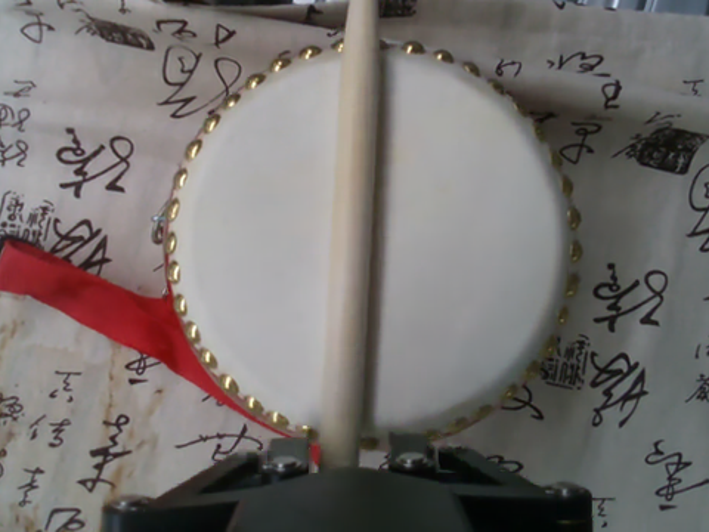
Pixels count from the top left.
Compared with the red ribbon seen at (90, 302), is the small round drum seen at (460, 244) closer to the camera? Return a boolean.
true

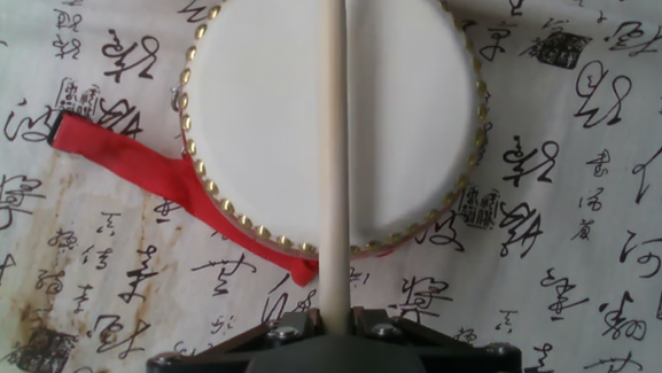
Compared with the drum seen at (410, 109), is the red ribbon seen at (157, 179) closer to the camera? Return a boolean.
false

